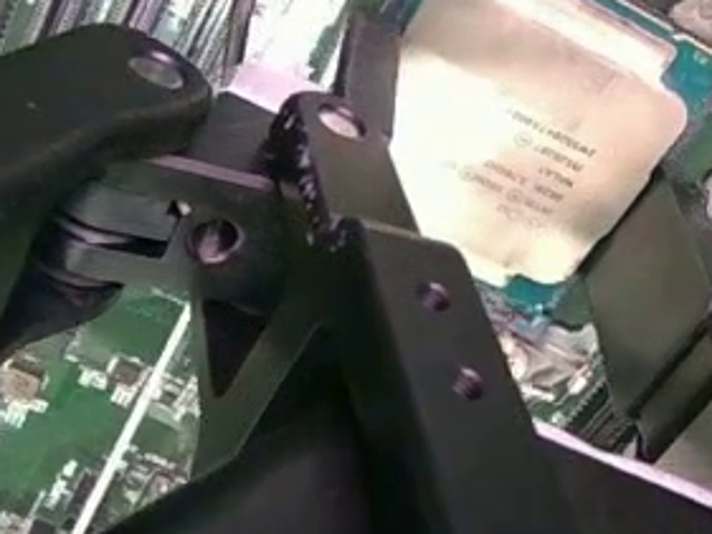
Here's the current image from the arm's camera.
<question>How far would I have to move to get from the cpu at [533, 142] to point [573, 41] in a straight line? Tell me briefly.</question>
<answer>Roughly 1.6 centimetres in a straight line.</answer>
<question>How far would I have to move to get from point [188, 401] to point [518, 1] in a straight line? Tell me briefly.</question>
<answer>Roughly 10.4 centimetres in a straight line.</answer>
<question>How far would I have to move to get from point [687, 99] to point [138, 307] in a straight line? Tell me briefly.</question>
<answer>Roughly 10.3 centimetres in a straight line.</answer>
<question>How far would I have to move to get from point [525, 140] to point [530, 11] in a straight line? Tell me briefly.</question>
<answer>Roughly 1.9 centimetres in a straight line.</answer>
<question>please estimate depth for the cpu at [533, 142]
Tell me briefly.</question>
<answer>Roughly 14.5 centimetres.</answer>
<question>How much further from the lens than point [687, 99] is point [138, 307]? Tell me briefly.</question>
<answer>The gap is 4.0 centimetres.</answer>
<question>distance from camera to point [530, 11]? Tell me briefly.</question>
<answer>13.8 centimetres or so.</answer>
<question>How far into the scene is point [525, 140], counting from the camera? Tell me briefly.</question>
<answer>The depth is 14.5 centimetres.</answer>
